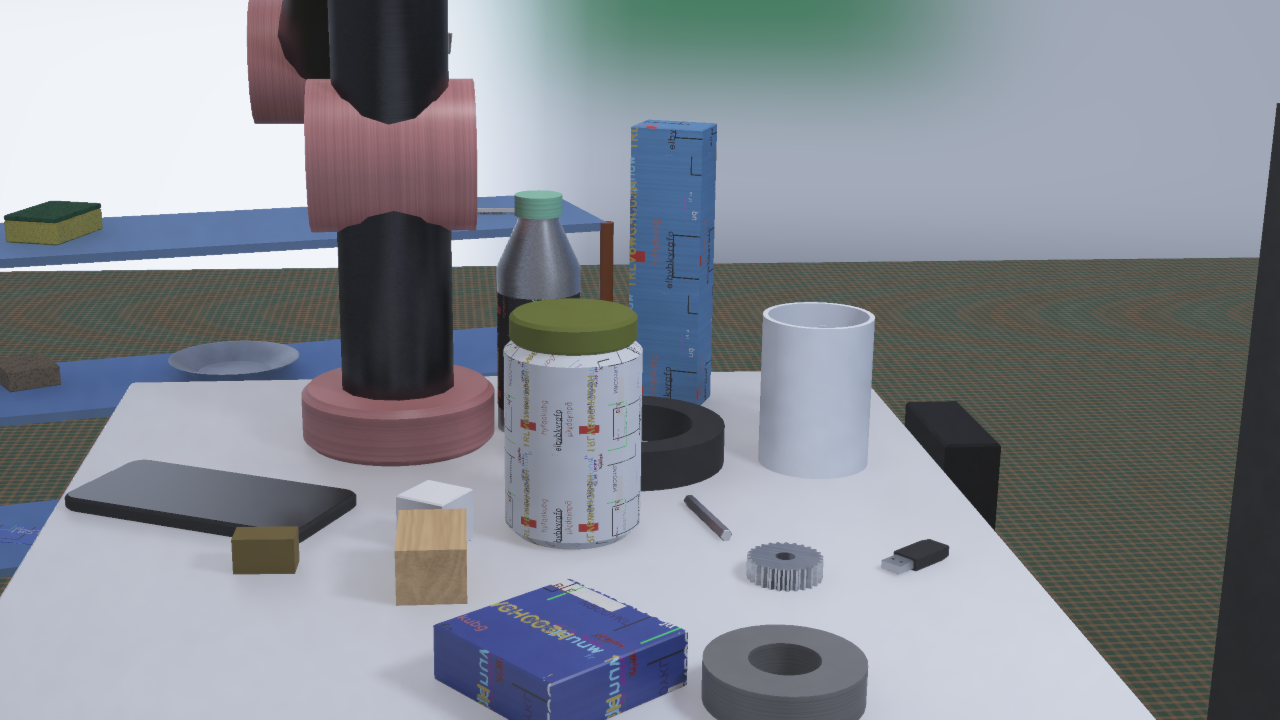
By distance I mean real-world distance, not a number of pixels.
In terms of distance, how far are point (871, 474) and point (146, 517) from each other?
0.420 m

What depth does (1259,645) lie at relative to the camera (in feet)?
4.216

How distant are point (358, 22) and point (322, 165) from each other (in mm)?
84

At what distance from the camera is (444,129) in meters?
0.994

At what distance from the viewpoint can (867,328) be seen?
1.006 m

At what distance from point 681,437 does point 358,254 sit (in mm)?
222

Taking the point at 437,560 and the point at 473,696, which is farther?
the point at 437,560

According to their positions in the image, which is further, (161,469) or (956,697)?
(161,469)

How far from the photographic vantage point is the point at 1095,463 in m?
3.675

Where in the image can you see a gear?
(784, 566)

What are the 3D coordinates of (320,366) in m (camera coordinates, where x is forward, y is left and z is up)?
(2.226, 0.417, -0.008)

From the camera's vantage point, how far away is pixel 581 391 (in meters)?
0.875

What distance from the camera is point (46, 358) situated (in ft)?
7.063

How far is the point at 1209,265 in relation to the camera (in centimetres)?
564.5

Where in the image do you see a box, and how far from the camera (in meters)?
(673, 254), 1.121 meters

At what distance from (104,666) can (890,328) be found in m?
4.131

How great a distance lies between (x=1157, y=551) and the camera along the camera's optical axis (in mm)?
3189

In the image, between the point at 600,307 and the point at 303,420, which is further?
the point at 303,420

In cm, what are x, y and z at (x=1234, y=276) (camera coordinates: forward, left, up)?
(548.8, -191.4, 26.9)
